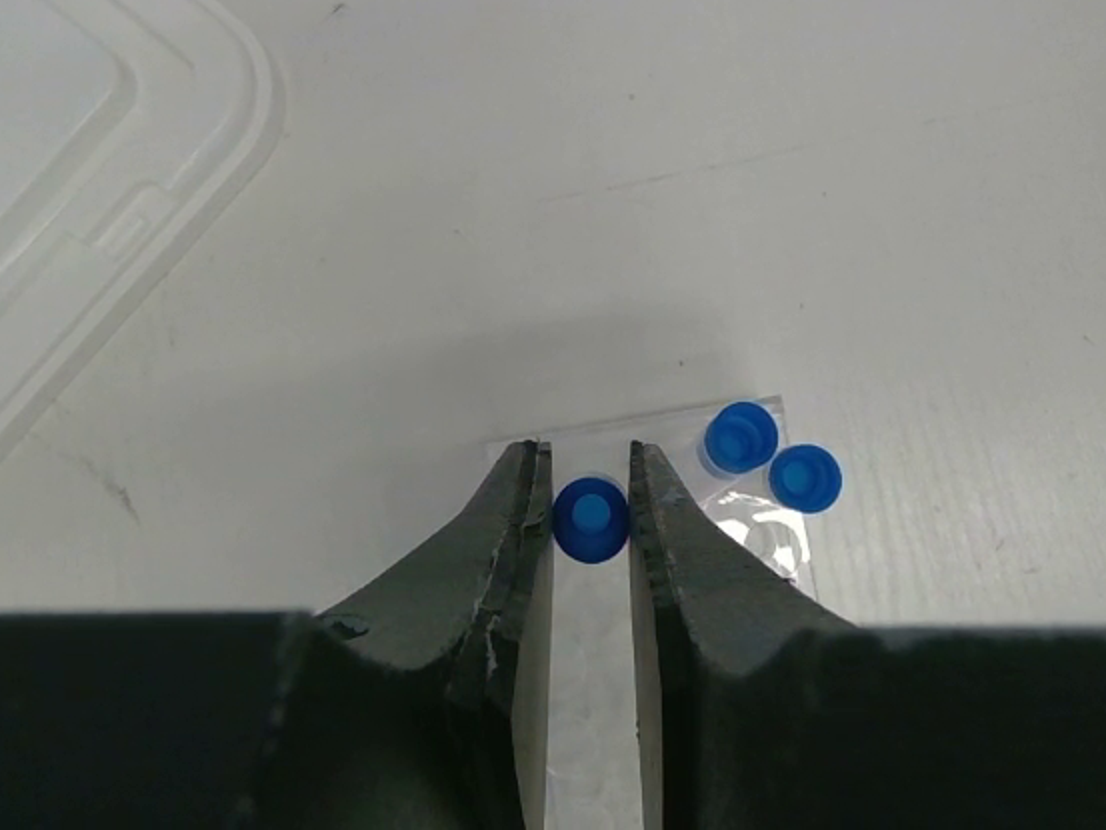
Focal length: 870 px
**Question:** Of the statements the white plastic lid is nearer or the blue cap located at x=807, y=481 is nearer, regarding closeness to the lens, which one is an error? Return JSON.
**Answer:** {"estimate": "the white plastic lid is nearer"}

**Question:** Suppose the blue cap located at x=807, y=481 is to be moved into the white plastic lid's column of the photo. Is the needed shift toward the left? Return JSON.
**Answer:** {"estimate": "yes"}

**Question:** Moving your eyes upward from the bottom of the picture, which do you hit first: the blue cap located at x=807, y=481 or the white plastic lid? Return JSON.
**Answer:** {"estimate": "the blue cap"}

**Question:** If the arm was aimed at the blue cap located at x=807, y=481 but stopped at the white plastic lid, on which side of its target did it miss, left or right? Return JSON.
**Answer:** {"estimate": "left"}

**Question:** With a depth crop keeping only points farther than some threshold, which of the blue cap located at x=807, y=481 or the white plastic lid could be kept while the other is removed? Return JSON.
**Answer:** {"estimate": "the white plastic lid"}

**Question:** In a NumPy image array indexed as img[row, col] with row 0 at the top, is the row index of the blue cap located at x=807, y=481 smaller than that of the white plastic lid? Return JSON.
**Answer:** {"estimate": "no"}

